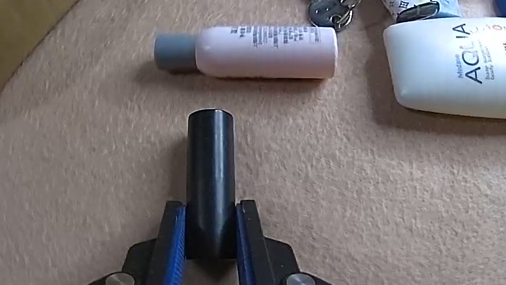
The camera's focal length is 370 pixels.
(1) If someone slid the black cylinder at <209, 226> over to the small pink bottle at <222, 51>, would it travel up or down in the frame?
Solution: up
(2) Estimate the width of the black cylinder at <209, 226>: is it above 36 mm? Reply YES or NO.
Solution: NO
(3) Is the width of the small pink bottle at <222, 51> larger than 10 mm? Reply YES or NO.
Solution: YES
